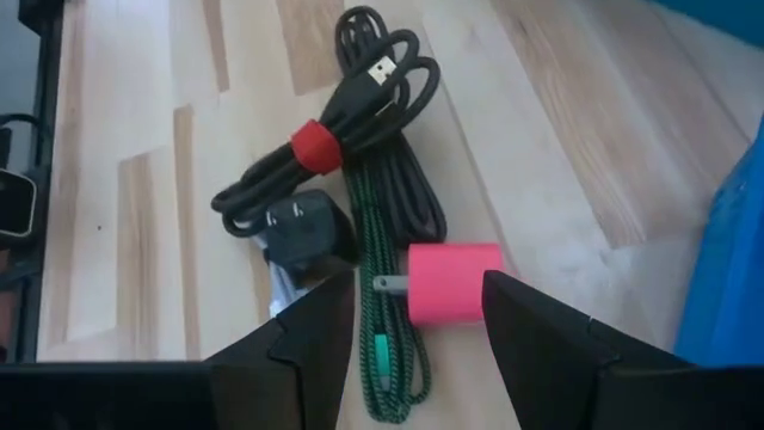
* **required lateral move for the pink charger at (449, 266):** Right.
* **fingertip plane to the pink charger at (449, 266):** 0.046 metres.
